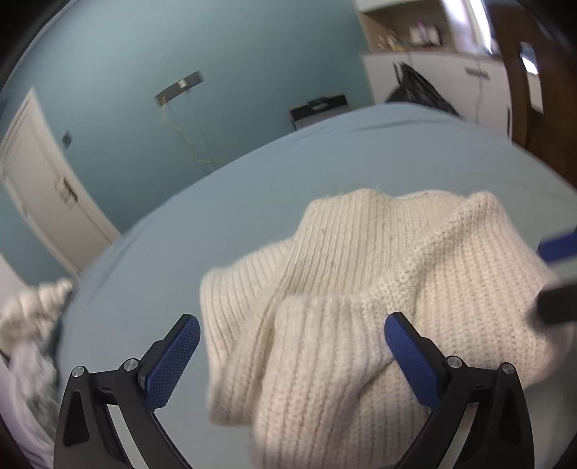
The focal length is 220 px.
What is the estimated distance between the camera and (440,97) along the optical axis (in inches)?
34.07

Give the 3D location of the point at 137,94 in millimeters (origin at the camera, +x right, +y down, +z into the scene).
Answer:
(-1154, -1095, 1036)

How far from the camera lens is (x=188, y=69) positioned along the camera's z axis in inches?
42.94

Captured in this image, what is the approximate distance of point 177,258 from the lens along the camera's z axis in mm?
438

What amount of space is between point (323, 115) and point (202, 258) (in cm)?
158.3

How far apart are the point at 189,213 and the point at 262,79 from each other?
138.3 cm

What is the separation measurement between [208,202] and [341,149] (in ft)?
1.271

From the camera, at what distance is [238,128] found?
4.920 ft

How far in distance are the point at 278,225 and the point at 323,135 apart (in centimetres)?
41.0

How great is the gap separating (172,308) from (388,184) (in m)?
0.466

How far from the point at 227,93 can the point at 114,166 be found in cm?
107.9

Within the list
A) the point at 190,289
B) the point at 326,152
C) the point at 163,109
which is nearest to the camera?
the point at 190,289

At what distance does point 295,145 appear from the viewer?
0.646 metres

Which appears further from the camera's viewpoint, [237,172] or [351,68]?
[351,68]

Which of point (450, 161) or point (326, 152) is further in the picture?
point (326, 152)

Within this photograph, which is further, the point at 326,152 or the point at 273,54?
the point at 273,54

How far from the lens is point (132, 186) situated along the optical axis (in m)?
1.423

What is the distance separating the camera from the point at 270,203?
461 millimetres

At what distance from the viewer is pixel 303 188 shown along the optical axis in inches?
18.21

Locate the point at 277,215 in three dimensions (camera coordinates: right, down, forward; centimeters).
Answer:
(-3.0, -5.2, 42.4)

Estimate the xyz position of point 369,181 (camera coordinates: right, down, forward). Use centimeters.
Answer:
(15.1, -12.0, 40.6)

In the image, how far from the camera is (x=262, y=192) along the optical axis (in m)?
0.502

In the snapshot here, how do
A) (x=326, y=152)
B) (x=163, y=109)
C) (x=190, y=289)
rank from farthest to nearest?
(x=163, y=109) → (x=326, y=152) → (x=190, y=289)
